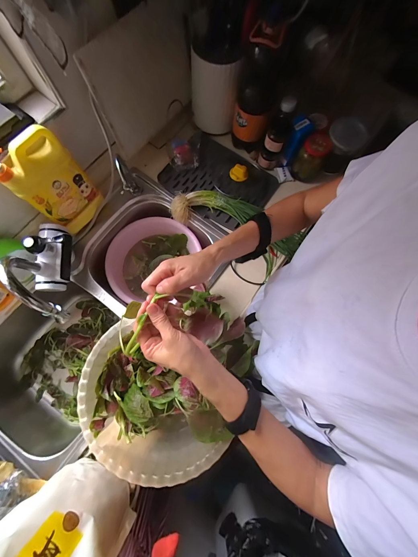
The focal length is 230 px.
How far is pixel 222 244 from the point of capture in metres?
0.370

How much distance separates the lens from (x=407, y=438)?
0.182 m

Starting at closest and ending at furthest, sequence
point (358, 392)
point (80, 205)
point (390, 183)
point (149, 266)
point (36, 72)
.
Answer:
point (358, 392)
point (390, 183)
point (36, 72)
point (80, 205)
point (149, 266)

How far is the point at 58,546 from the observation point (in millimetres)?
318

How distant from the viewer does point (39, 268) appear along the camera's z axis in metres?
0.512

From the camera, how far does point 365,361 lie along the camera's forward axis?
0.205 meters

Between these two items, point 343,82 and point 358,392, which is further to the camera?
point 343,82

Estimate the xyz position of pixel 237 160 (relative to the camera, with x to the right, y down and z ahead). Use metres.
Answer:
(0.086, -0.356, 0.707)

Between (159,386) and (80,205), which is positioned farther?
(80,205)

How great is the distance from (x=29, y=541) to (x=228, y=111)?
938 millimetres

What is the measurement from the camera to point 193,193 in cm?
63.6

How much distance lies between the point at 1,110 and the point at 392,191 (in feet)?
2.180

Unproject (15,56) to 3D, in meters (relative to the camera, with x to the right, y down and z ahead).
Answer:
(-0.363, -0.417, 0.438)

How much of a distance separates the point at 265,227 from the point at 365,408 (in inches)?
11.30

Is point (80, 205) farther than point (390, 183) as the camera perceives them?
Yes

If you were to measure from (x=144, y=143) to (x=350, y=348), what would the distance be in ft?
2.343

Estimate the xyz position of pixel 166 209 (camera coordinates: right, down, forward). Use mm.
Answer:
(-128, -210, 709)

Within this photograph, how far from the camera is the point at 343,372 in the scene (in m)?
0.224

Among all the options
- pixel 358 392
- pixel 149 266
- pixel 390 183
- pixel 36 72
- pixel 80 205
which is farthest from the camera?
pixel 149 266

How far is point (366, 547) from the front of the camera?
22.2 cm

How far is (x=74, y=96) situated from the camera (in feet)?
1.605

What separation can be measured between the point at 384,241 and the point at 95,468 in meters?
0.629

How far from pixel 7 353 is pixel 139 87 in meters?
0.827
